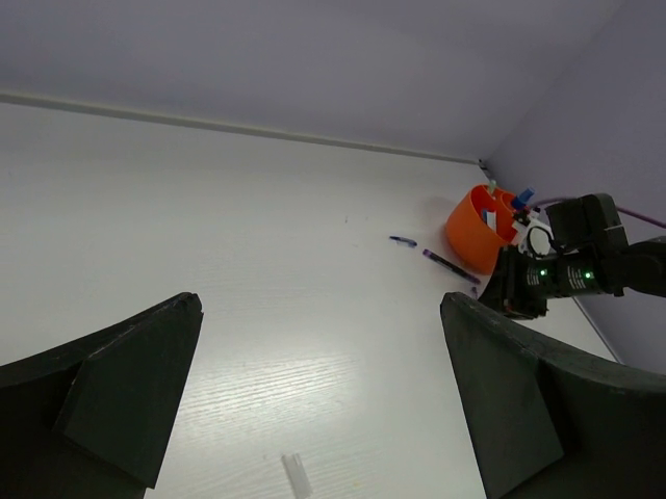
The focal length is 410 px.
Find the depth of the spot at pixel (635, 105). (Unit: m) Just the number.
0.750

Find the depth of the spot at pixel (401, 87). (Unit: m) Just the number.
0.768

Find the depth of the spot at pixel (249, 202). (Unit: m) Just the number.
0.596

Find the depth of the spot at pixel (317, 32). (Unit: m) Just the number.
0.630

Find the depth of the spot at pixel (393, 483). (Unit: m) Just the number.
0.432

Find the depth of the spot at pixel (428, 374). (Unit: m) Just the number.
0.539

